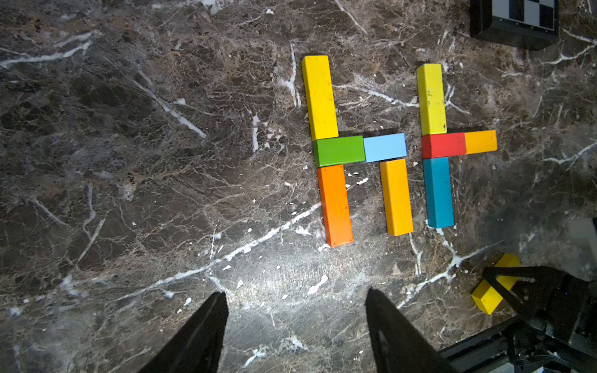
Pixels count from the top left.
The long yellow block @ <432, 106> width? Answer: 3 cm
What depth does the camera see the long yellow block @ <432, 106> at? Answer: 28 cm
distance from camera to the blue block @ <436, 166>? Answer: 28 cm
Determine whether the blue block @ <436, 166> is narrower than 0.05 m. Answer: yes
